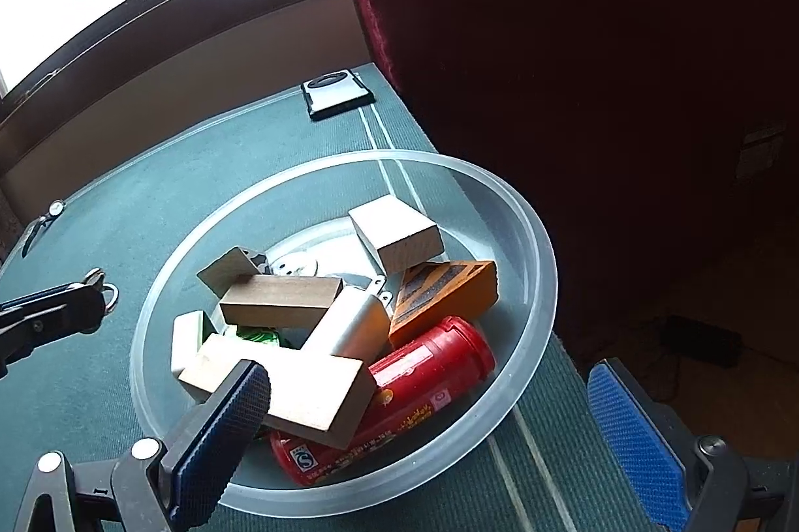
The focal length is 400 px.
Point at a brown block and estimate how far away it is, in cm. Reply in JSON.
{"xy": [435, 289], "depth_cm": 17.3}
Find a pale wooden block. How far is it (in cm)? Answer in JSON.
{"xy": [395, 233], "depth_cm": 18.2}
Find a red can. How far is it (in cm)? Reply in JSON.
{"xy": [424, 375], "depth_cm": 14.3}
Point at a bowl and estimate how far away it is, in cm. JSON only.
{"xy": [290, 216], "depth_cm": 27.3}
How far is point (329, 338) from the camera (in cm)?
16.2
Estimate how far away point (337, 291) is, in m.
0.196
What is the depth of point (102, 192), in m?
0.459
